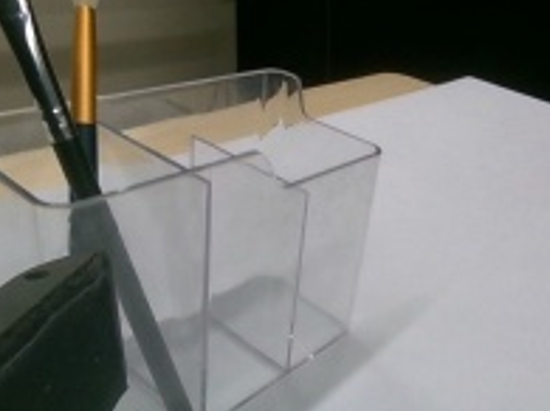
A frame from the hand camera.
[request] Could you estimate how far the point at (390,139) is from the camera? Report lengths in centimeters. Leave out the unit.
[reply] 47.9
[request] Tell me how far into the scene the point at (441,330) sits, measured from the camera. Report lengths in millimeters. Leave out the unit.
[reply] 271
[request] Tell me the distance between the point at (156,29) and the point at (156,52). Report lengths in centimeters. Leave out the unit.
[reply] 6.3
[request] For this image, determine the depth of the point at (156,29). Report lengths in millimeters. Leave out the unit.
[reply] 1773
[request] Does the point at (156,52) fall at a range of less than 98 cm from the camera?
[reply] no
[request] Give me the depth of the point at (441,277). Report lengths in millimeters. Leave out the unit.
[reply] 310
